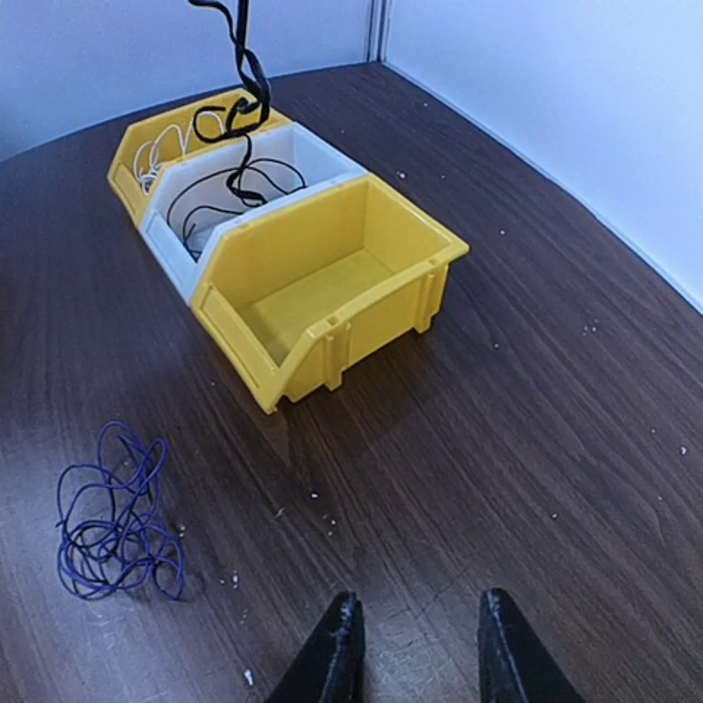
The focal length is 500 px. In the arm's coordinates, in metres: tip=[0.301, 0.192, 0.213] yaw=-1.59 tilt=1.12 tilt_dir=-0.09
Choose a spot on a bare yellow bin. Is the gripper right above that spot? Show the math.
Bare yellow bin: pixel (311, 286)
Going straight down, the gripper lands at: (372, 668)
Offset right in the picture ≈ -0.065 m
Offset up in the picture ≈ 0.295 m
Picture right, in the arm's axes = (cos(yaw), sin(yaw)) = (cos(-1.59), sin(-1.59)) = (-0.019, -1.000)
Picture up, in the arm's axes = (-sin(yaw), cos(yaw)) = (1.000, -0.019)
Move = offset right × picture right + offset up × picture up = -0.065 × (-0.019, -1.000) + 0.295 × (1.000, -0.019) = (0.296, 0.059) m
Target = tip + move = (0.301, 0.192) + (0.296, 0.059) = (0.597, 0.251) m
Length of the move = √(0.296² + 0.059²) = 0.302 m
Lined up (within 0.02 m)? 0.302 ≥ 0.02, so no
